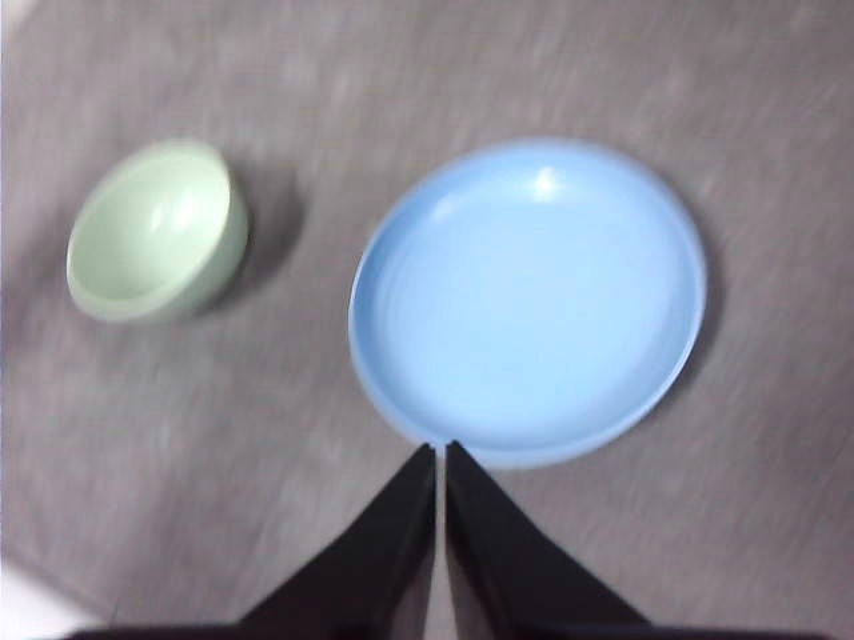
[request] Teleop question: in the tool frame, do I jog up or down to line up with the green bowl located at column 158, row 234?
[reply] Down.
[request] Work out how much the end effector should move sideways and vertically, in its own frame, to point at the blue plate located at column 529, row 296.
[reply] Right by 5.5 cm, then down by 4.7 cm.
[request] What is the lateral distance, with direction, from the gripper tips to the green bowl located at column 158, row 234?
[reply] Left by 21.9 cm.
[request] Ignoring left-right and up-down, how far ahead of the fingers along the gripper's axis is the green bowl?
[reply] Approx. 36.1 cm.
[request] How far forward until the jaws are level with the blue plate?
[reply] Approx. 23.8 cm.
